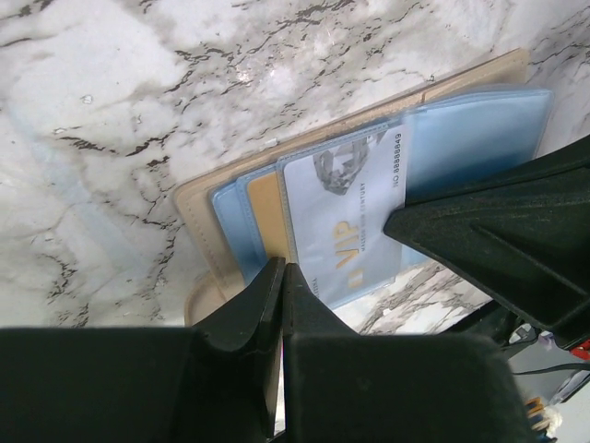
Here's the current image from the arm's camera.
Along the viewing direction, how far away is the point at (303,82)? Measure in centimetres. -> 12.1 cm
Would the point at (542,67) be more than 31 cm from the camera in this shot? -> Nope
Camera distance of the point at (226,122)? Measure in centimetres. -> 11.7 cm
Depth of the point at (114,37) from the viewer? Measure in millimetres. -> 92 mm
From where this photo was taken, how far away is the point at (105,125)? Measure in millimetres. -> 103 mm
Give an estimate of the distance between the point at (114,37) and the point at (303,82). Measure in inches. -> 2.2 in
